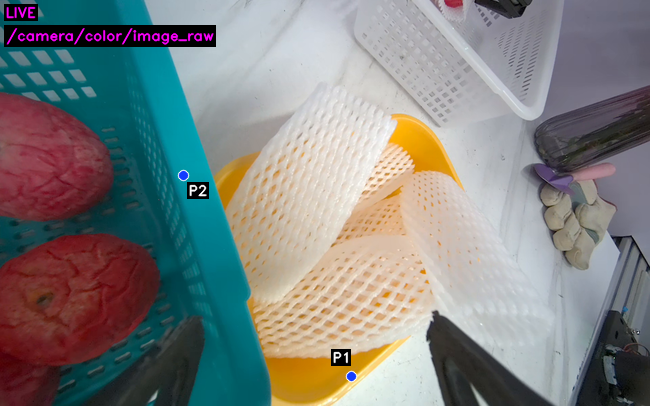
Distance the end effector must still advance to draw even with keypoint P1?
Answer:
1.0 inches along the approach axis.
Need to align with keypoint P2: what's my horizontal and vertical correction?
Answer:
The offset is 2.5 inches to the left and 1.9 inches up.
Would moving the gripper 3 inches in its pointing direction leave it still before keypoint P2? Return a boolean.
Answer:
false
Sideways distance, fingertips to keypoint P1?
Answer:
0.8 inches to the right to line up with keypoint P1.
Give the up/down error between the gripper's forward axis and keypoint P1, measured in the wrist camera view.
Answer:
Keypoint P1 is 3.1 inches down.
